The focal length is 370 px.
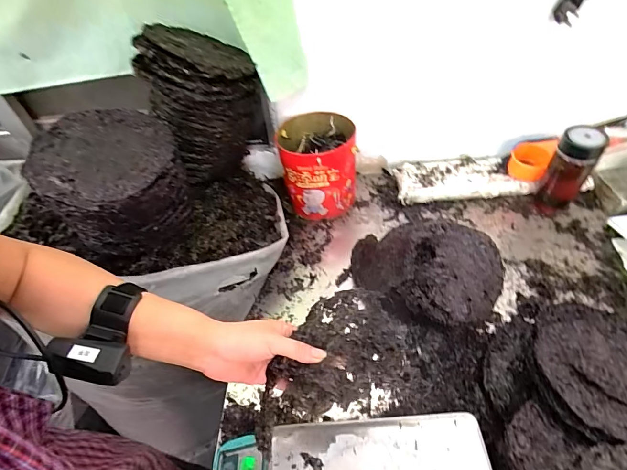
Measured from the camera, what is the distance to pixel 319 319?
1.342 ft

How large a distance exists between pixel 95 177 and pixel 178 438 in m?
0.65

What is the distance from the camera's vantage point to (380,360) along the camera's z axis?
39.2 cm

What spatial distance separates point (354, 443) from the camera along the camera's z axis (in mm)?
397

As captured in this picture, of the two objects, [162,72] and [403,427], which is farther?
[162,72]

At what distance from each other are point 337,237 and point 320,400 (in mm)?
502

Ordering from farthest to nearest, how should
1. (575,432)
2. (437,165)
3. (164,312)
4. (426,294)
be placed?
(437,165), (426,294), (575,432), (164,312)

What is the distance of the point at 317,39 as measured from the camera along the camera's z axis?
31.48 inches

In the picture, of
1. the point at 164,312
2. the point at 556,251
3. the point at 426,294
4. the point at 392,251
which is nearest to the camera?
the point at 164,312

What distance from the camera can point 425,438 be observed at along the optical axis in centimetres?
39.7

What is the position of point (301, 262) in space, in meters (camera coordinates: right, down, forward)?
(-0.025, 0.058, 0.775)

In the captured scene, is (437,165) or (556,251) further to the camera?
(437,165)

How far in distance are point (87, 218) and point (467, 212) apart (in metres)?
0.75

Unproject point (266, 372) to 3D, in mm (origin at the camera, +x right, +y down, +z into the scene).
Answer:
(-50, 146, 387)

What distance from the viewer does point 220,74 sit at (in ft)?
2.05

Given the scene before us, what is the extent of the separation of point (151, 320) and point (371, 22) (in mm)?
528

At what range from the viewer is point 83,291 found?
353mm

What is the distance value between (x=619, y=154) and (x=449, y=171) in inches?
13.80

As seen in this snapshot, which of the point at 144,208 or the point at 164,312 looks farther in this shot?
the point at 144,208

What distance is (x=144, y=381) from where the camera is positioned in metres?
0.68

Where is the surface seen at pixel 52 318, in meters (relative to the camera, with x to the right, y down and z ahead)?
(-0.241, 0.077, 0.338)

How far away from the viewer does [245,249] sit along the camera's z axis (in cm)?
67.6

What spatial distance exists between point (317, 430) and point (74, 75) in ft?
2.76
